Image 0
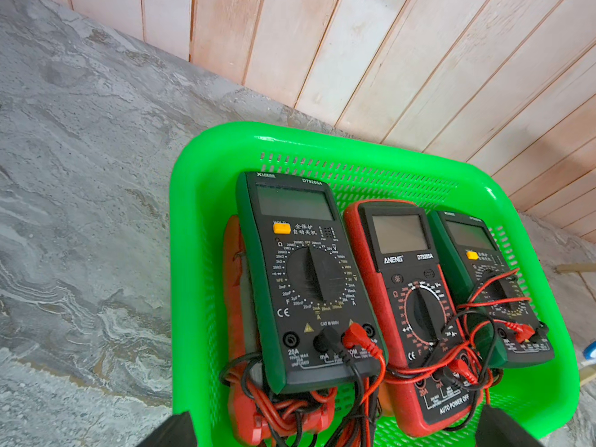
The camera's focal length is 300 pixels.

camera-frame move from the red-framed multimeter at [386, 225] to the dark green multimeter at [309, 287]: 0.06 m left, 0.04 m down and 0.06 m back
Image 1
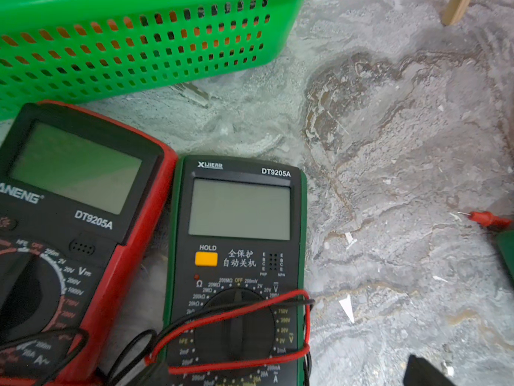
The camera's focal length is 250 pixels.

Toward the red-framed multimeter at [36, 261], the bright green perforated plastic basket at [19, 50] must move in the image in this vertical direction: down.
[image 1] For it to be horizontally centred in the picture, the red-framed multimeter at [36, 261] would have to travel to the right.
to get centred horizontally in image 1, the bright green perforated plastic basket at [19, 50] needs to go right.
